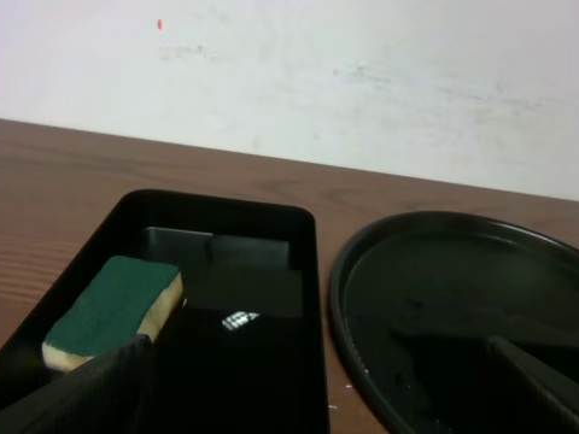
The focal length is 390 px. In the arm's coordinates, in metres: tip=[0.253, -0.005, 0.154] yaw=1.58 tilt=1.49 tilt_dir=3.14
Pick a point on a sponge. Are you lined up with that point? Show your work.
Sponge: at (127, 301)
Going straight down, the gripper lands: below the picture
Error right in the picture ≈ -0.114 m
Error up in the picture ≈ 0.143 m
Picture right, in the arm's axes = (cos(yaw), sin(yaw)) = (cos(1.58), sin(1.58)) = (-0.009, 1.000)
Picture up, in the arm's axes = (-sin(yaw), cos(yaw)) = (-1.000, -0.009)
Move = error right × picture right + error up × picture up = -0.114 × (-0.009, 1.000) + 0.143 × (-1.000, -0.009) = (-0.142, -0.115) m
New position = tip + move = (0.253, -0.005) + (-0.142, -0.115) = (0.111, -0.120) m
Distance to move = √((-0.142)² + (-0.115)²) = 0.183 m
Lined up (within 0.02 m)? 0.183 ≥ 0.02, so no
